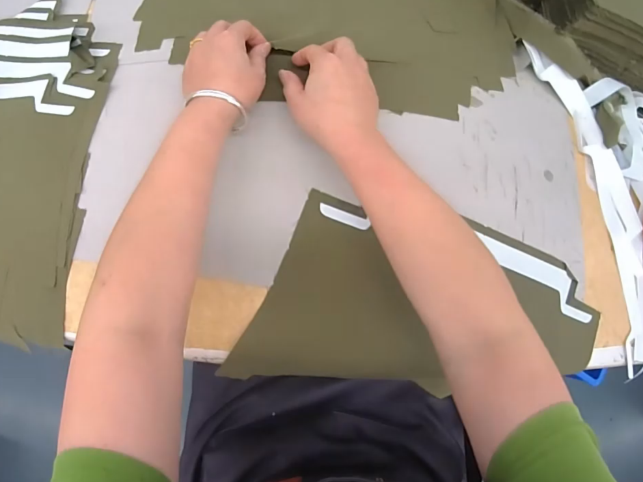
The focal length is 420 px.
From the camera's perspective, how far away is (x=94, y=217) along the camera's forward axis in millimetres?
375

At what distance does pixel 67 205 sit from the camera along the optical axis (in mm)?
368

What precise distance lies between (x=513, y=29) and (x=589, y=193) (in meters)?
0.213

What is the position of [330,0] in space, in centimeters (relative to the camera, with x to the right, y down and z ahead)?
(1.8, -27.7, 43.2)

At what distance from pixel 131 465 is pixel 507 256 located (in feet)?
1.211

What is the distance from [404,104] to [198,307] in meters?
0.292

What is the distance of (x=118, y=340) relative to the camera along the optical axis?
21.9 cm

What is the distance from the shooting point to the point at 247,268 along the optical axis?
0.379m

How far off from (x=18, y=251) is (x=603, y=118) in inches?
26.82

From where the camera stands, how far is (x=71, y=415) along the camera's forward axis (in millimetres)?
195

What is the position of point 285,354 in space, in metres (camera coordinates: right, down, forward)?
(-0.032, 0.105, 0.381)

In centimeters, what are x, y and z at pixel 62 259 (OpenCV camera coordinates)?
(-25.4, 2.0, 35.9)

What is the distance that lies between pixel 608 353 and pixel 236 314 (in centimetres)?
41.3

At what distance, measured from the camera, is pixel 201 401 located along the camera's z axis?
1.657ft

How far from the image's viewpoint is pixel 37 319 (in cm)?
34.7

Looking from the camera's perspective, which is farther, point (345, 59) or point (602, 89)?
point (602, 89)

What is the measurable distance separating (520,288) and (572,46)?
11.52 inches

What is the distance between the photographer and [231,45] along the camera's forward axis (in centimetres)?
34.4

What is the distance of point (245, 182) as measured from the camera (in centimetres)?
39.5
